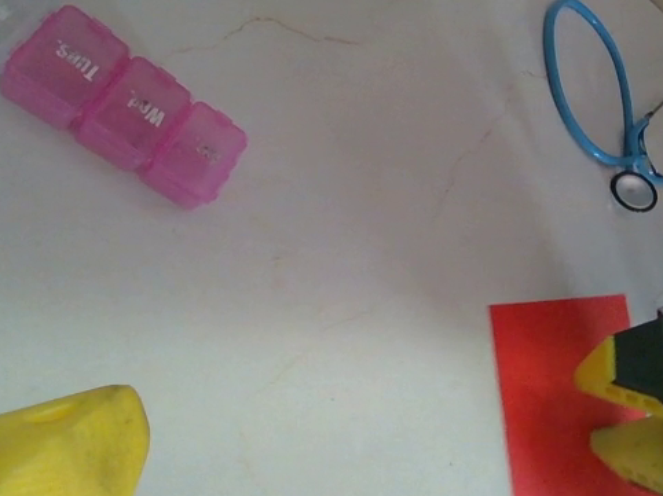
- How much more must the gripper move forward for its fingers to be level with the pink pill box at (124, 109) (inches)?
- 5.3 inches
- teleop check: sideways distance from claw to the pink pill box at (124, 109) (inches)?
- left 4.4 inches
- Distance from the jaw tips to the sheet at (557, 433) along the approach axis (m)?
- 0.205 meters
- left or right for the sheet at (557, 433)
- right
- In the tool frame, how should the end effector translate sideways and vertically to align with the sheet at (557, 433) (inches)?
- right 4.1 inches and down 9.2 inches
